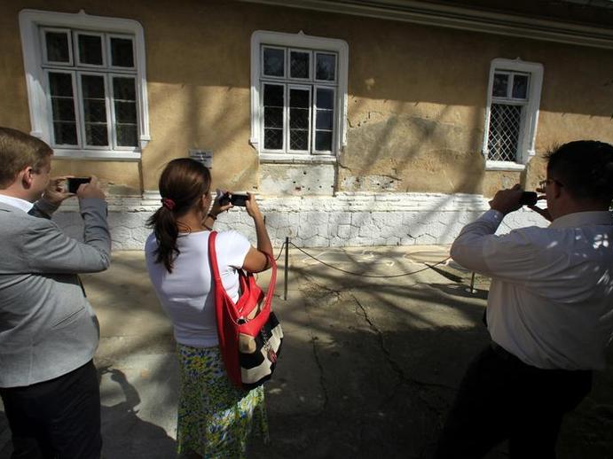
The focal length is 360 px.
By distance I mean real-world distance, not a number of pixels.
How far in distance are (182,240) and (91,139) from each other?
5.66 meters

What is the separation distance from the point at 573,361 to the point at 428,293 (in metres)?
3.44

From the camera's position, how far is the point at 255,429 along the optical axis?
2.13 m

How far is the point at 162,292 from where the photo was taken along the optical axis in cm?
160

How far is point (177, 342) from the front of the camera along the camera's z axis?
1.75m

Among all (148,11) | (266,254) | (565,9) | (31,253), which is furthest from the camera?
(565,9)

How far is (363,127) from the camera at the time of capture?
265 inches

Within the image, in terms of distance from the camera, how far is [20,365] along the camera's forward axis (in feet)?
4.49

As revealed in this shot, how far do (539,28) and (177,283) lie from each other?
8401 mm

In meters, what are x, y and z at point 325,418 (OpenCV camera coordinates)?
(0.13, 1.29, 2.44)

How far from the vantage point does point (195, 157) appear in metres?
6.14

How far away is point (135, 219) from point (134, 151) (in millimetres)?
1153

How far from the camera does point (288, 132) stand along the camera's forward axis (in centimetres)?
658

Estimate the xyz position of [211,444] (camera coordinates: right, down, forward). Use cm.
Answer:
(-44, 101, 167)

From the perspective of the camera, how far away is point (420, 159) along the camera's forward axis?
710 cm

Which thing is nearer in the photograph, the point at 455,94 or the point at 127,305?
the point at 127,305

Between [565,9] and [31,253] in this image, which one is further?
[565,9]

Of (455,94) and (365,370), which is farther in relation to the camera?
(455,94)

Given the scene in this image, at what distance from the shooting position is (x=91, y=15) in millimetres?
5393

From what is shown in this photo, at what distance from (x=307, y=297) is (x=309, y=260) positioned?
1.59 metres

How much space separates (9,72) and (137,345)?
497 cm

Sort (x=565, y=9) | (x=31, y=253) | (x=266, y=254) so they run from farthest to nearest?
(x=565, y=9)
(x=266, y=254)
(x=31, y=253)

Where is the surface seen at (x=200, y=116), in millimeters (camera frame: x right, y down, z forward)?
(-1786, -1913, 6039)
